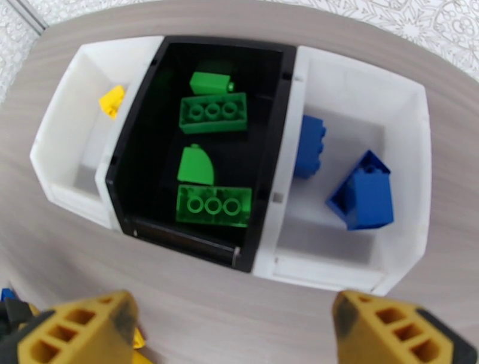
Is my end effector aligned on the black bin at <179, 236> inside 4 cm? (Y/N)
N

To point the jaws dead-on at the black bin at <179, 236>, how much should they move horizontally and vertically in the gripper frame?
left: 4.8 cm and down: 3.9 cm

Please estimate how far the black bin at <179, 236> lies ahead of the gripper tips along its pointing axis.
roughly 9.2 cm

